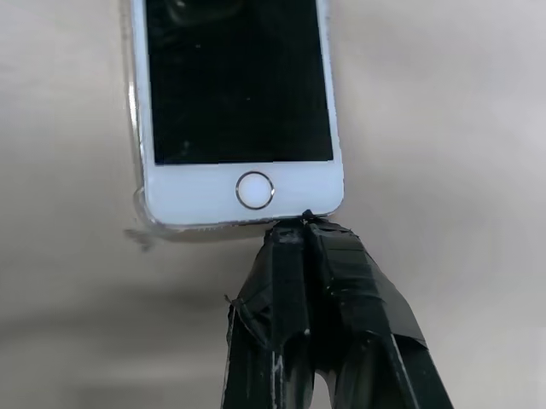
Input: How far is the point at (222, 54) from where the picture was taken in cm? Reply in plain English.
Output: It's about 9.1 centimetres away.
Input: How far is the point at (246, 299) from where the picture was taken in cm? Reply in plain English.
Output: It's about 6.4 centimetres away.
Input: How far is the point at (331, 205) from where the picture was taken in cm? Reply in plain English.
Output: It's about 10.0 centimetres away.
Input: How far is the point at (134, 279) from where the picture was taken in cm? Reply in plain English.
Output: It's about 9.0 centimetres away.
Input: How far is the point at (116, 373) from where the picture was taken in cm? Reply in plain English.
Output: It's about 8.8 centimetres away.
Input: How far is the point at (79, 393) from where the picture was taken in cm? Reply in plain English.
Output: It's about 8.5 centimetres away.
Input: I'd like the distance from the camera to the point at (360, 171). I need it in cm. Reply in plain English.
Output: Somewhere near 11.3 centimetres.
